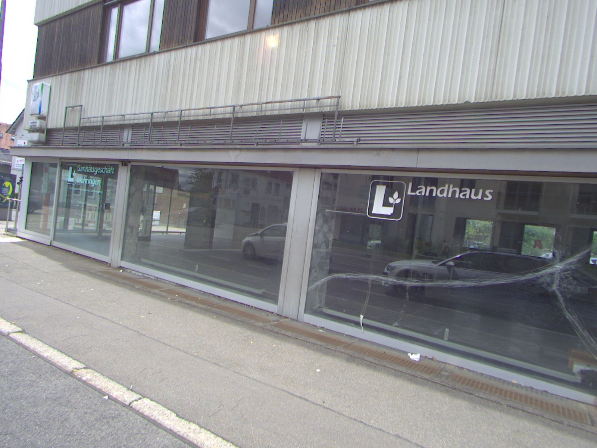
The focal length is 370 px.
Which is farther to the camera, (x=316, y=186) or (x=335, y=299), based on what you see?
(x=335, y=299)

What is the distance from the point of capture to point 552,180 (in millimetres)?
3969

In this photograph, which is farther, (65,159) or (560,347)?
(65,159)

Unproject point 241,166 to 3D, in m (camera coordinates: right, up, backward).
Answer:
(-0.97, 0.95, -6.39)

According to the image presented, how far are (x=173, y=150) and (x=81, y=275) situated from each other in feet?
9.87

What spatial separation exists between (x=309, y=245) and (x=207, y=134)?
2968 mm

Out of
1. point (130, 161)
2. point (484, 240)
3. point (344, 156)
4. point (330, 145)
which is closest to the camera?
point (344, 156)

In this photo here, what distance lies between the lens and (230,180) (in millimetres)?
13092

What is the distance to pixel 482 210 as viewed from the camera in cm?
1394

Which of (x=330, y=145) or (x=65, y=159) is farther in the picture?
(x=65, y=159)

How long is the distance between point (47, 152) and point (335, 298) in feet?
27.4

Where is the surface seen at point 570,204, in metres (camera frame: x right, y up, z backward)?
(9.33, 0.65, -12.52)

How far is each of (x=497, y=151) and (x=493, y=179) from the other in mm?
460

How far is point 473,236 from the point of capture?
46.7 feet

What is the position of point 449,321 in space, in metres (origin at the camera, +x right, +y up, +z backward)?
(2.63, -1.64, -6.36)

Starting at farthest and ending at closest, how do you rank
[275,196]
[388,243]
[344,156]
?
[388,243], [275,196], [344,156]

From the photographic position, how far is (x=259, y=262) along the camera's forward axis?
11.4 meters

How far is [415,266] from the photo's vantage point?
989 centimetres

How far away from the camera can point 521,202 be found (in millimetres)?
13330

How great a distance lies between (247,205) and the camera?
42.2ft

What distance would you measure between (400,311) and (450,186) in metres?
2.98

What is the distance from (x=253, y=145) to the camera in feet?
20.5

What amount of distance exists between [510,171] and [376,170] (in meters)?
1.65
